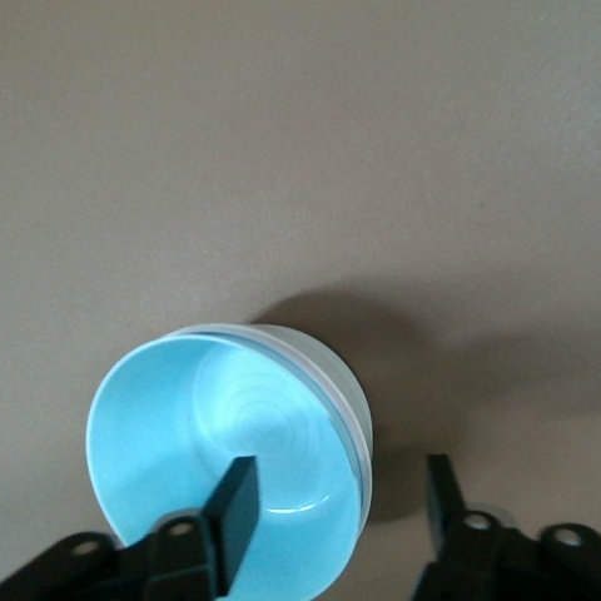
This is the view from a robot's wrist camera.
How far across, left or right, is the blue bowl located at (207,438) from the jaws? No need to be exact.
left by 7 centimeters

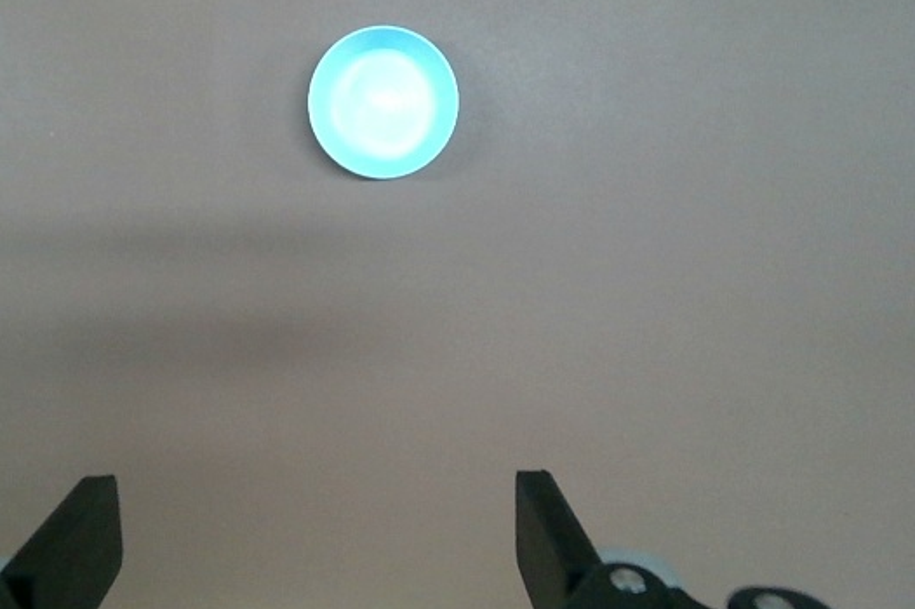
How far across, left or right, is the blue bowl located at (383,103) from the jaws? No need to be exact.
right by 3 centimeters

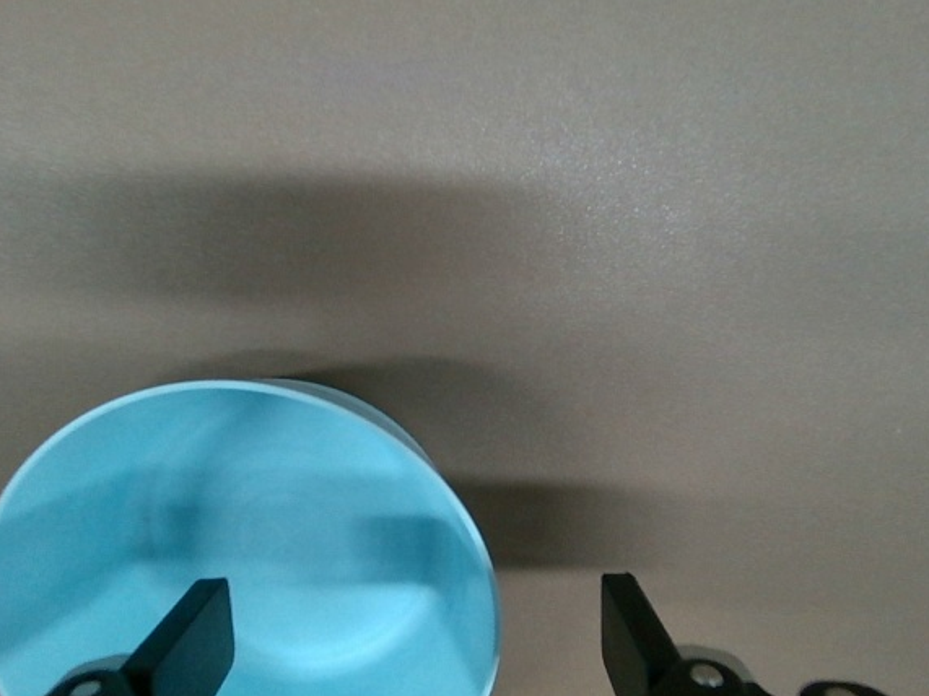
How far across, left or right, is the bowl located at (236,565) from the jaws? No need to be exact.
left by 6 centimeters

